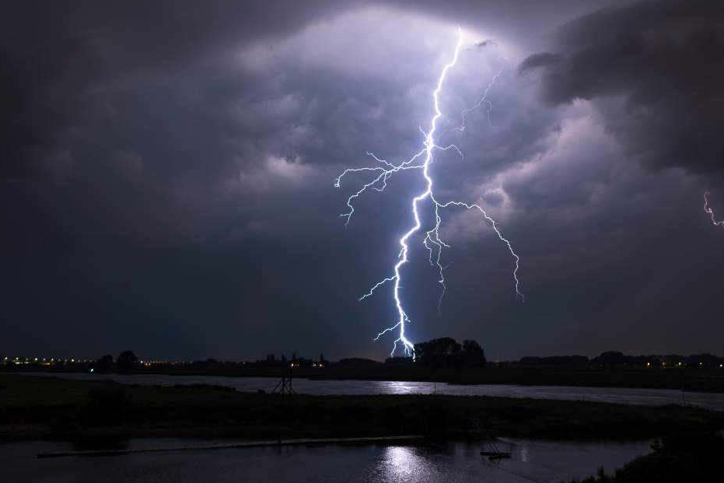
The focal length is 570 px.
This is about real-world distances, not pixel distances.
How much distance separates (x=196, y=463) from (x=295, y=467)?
513 cm

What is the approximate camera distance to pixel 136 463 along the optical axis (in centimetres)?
2830

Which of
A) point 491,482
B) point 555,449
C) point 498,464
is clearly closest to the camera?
point 491,482

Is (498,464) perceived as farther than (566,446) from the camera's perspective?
No

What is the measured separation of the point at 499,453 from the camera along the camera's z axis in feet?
99.6

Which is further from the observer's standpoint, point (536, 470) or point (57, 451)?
point (57, 451)

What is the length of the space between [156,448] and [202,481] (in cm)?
952

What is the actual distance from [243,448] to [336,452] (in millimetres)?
5460

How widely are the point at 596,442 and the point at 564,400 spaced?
2097 centimetres

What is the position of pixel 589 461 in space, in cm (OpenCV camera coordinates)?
(1198, 1161, 2961)

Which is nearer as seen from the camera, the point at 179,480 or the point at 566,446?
the point at 179,480

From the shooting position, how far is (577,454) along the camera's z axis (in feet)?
105

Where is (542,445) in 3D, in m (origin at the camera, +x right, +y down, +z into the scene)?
(11.27, 12.76, 35.21)

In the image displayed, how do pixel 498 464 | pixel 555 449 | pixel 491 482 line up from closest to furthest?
1. pixel 491 482
2. pixel 498 464
3. pixel 555 449

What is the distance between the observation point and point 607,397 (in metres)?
69.4

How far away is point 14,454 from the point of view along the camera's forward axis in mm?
30872

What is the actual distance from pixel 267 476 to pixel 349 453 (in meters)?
7.21

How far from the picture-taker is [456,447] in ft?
111

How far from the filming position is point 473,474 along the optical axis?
84.5 feet

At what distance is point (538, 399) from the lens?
5533cm

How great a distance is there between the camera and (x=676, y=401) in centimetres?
6394

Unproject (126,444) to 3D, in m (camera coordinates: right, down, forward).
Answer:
(-14.20, 12.29, 34.30)

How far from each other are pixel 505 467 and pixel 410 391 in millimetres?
51255
